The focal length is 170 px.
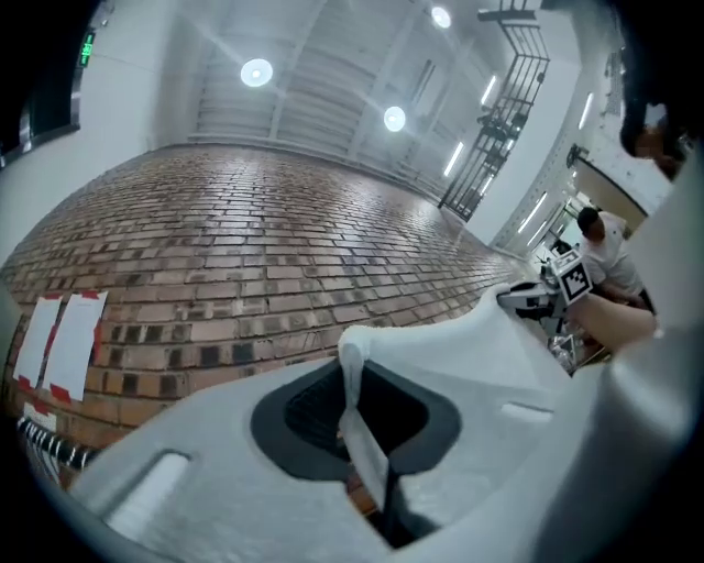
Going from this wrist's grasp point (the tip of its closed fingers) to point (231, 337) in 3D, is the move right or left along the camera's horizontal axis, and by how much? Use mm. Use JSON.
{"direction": "left", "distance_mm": 288}

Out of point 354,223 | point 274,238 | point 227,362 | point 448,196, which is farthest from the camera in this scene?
point 448,196

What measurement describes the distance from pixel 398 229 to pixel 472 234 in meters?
2.49

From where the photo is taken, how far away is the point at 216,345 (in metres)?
0.30

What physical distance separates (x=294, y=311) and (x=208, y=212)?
2.198 ft

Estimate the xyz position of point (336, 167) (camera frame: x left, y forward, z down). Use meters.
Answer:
(0.273, 2.503, -1.884)

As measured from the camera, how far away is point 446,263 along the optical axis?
1.07m

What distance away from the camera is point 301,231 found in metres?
0.73

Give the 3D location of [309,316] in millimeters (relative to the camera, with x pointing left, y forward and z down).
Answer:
(117, 445, 104)

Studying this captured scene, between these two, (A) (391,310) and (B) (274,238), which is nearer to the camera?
(A) (391,310)

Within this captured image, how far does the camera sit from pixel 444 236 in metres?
1.60

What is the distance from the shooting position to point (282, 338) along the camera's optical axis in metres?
0.37

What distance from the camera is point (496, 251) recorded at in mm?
2743

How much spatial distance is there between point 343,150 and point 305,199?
3.57 m

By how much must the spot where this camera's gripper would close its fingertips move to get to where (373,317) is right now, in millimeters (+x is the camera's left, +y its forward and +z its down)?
(-60, 409, 70)

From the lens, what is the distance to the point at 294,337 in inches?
15.19

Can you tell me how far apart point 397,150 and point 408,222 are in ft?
12.74

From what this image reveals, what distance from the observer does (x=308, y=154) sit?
288.8 cm

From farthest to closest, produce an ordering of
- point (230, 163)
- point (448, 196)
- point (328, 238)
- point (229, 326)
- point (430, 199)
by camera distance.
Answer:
point (430, 199) → point (448, 196) → point (230, 163) → point (328, 238) → point (229, 326)

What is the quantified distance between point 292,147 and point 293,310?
12.607ft

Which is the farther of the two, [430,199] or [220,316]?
[430,199]

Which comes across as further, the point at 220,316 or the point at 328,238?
the point at 328,238

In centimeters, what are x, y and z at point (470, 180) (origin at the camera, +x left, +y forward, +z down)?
(-259.3, 288.6, -215.4)

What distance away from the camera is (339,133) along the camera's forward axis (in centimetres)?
315.9

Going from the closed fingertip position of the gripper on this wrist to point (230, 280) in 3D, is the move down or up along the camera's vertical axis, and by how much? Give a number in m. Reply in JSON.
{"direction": "up", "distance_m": 0.047}

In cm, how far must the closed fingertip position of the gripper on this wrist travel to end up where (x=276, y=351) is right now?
31.8

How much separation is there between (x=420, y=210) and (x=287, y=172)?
1.79m
